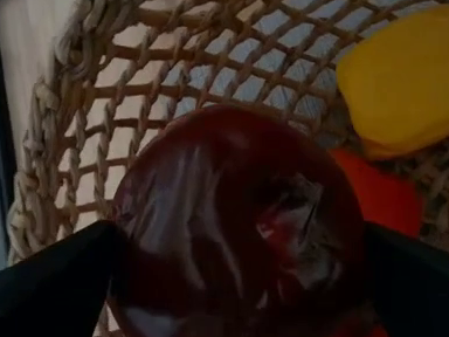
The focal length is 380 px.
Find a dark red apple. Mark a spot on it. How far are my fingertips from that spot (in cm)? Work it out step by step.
Where the fingertips would meet: pixel (242, 241), depth ≈ 11.0 cm
Dark red apple: pixel (234, 242), depth ≈ 8.5 cm
Forward = object depth - fingertip depth = 8.5 - 11.0 = -2.5 cm
Right of the fingertips ≈ -0.4 cm
Down from the fingertips ≈ -0.4 cm
Total distance = sqrt(forward^2 + right^2 + down^2) = sqrt((-2.5)^2 + (-0.4)^2 + (-0.4)^2) = 2.6 cm
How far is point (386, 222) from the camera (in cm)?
19.5
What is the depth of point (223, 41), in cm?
23.4
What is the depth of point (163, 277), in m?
0.09
